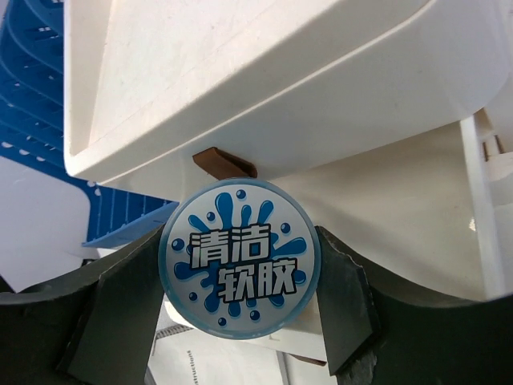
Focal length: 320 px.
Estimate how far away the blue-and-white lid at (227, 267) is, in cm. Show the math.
Physical size ≈ 5.8 cm
Edge pixels: (173, 304), (306, 215)
Size in the image = √((306 − 173)² + (304 − 215)²) = 160 px
Distance = focal length × physical size ÷ size in the image = 320 × 5.8 ÷ 160 = 11.6 cm
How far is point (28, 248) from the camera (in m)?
0.754
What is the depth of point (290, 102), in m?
0.131
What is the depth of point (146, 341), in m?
0.108
